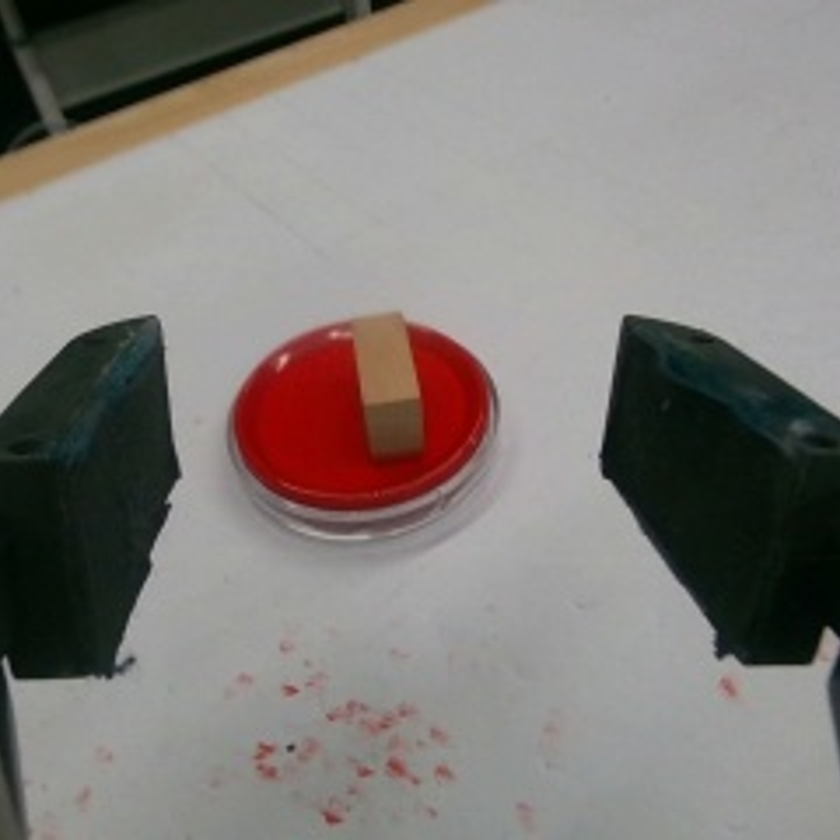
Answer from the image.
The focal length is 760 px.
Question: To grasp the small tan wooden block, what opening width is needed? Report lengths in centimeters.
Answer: 1.5 cm

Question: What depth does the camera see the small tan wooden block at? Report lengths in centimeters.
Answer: 20.7 cm

